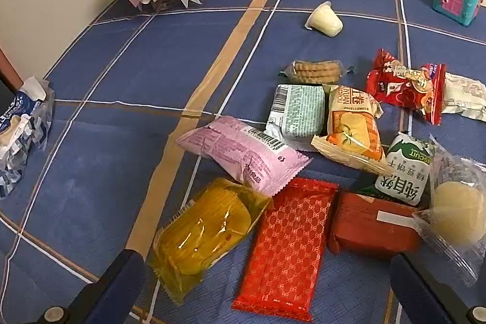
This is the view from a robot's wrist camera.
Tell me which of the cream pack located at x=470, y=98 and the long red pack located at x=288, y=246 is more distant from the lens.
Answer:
The cream pack.
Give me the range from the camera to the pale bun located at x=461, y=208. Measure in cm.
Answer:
~17.9 cm.
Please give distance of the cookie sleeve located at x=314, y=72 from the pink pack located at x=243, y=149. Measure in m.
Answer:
~0.110 m.
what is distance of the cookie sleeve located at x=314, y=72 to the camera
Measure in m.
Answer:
~0.270 m.
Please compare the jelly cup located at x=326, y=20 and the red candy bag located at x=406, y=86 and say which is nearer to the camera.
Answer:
The red candy bag.
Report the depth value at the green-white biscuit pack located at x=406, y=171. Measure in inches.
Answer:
~8.6 in.
